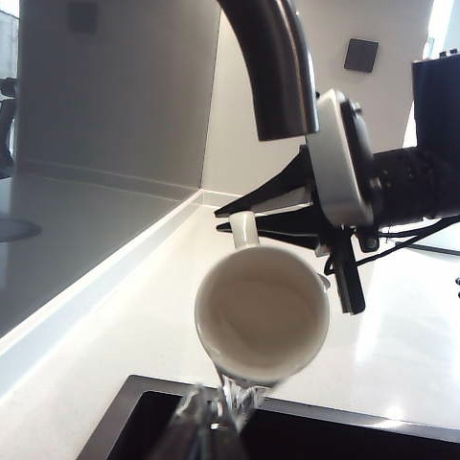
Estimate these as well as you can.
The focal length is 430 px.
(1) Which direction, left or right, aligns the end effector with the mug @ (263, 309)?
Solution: From what I can see, right.
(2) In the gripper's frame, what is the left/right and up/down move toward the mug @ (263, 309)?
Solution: Shift 2 cm right and 11 cm down.
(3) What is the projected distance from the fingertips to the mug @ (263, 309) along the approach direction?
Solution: Roughly 17 cm.
